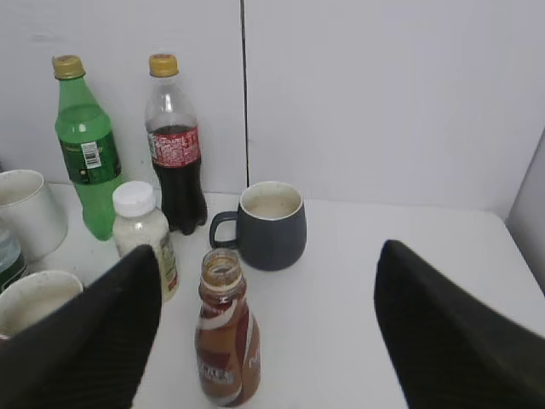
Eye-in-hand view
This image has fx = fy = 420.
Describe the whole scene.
A group of bottles and cups stands on a white surface, mostly toward the left, in front of a plain pale wall or panel. Among them are a green bottle, a dark cola-like bottle, a brown bottle and a dark mug, along with some white cups at the left edge. Two blurry dark gripper fingers reach in from the bottom, and the right part of the surface is empty.
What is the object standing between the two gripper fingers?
It is a brown bottle.
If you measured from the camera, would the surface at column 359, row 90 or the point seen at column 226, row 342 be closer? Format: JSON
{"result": "point seen at column 226, row 342"}
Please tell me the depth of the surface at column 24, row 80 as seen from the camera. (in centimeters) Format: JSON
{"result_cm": 56}
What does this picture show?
It shows several drink bottles and cups standing on a white surface, with two dark gripper fingers in the foreground.
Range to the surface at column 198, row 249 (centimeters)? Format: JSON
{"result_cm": 54}
